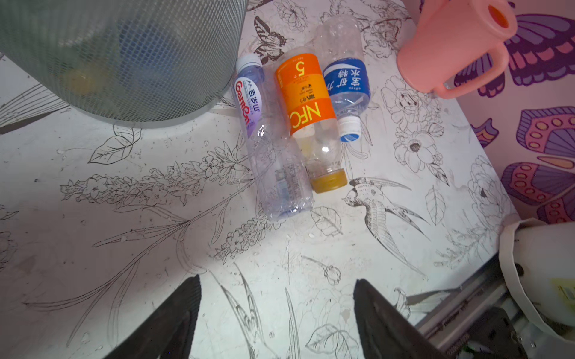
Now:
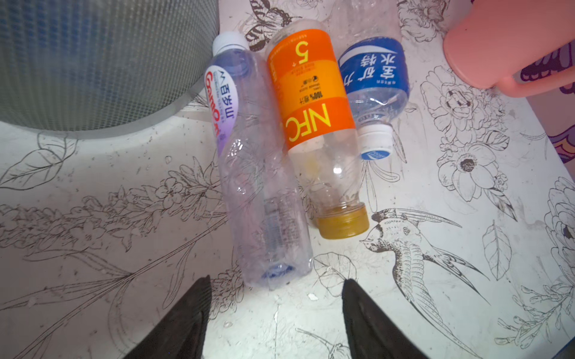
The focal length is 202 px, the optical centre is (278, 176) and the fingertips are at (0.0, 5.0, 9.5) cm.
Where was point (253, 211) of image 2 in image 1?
[268, 178]
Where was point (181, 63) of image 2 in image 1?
[217, 75]
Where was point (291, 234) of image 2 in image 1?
[295, 192]
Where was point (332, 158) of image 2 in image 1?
[321, 142]
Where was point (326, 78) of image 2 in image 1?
[316, 86]
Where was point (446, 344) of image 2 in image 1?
[402, 266]
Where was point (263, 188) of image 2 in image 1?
[274, 162]
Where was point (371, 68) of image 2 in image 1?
[344, 79]
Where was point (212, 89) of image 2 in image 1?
[242, 93]
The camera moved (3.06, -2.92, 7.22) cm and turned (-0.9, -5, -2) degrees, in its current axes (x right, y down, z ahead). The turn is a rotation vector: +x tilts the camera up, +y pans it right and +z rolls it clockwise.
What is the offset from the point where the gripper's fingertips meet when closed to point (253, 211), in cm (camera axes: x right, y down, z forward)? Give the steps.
Same point in image 1: (268, 178)
Lens distortion: small, but non-square pixels can throw off triangulation
Depth by eye ≈ 14.1 cm
Right of the camera = (x − centre x) × depth ÷ focal length = (253 − 278) × 14.1 ÷ 202 = -1.7 cm
Down from the camera = (y − centre y) × depth ÷ focal length = (211 − 176) × 14.1 ÷ 202 = 2.4 cm
Offset = (right, down, depth) − fingertips = (-1.7, 2.4, 14.1) − (0.0, 5.0, 9.5) = (-1.7, -2.6, 4.6) cm
Is that point where the fingertips would close? no
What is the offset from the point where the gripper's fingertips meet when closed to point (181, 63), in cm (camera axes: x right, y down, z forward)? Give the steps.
Same point in image 1: (217, 75)
Lens distortion: small
With the camera's turn undone = (217, 75) rotated by (0.9, 5, 2) degrees = (239, 71)
Disparity in x = 239 − 181 = 58 px
Pixels from centre = 239 − 278 = -39 px
Depth = (focal length × move right − pixels from centre × move ahead) ÷ disparity = (202 × 3.06 − (-39) × 7.22) ÷ 58 = (618.12 − (-281.58)) ÷ 58 = 899.7 ÷ 58 = 15.5 cm
Right of the camera ≈ -7.4 cm
Down from the camera ≈ -8.1 cm
Offset = (right, down, depth) − fingertips = (-7.4, -8.1, 15.5) − (0.0, 5.0, 9.5) = (-7.4, -13.1, 6.0) cm
Is that point where the fingertips would close? no
